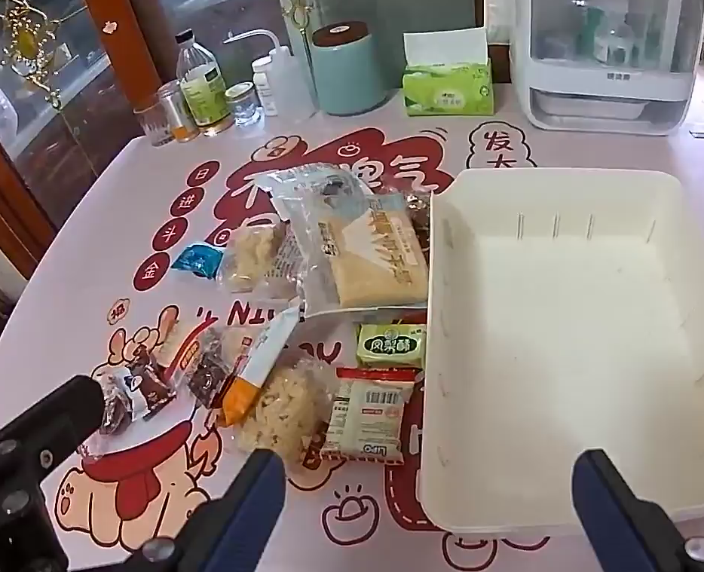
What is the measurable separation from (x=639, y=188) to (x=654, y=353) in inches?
6.36

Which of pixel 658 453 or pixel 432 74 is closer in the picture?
pixel 658 453

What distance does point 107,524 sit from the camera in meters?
0.350

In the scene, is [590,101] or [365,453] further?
[590,101]

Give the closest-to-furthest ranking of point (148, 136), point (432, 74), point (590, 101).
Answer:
point (590, 101), point (432, 74), point (148, 136)

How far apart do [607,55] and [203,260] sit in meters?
0.551

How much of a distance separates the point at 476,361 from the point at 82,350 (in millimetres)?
464

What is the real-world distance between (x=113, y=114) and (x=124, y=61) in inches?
45.59

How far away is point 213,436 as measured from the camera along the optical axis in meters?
0.387

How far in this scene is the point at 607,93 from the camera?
48.6 cm

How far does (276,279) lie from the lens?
434 millimetres

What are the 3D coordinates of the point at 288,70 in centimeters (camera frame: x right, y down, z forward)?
(-11.0, -33.8, 66.7)

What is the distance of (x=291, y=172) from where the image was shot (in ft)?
1.808

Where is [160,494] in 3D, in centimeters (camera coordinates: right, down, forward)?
(-18.0, 17.9, 36.1)

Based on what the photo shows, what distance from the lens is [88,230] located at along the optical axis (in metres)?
0.682

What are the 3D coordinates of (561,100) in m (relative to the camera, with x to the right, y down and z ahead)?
(0.268, -0.256, 0.536)

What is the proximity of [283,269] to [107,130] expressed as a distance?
170.0 cm

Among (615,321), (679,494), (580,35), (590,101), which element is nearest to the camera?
(679,494)

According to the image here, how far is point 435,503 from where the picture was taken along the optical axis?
24.9cm

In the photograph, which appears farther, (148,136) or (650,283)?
(148,136)

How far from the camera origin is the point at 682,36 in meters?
0.413

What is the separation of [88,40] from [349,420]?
2006 mm

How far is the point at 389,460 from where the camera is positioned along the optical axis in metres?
0.329
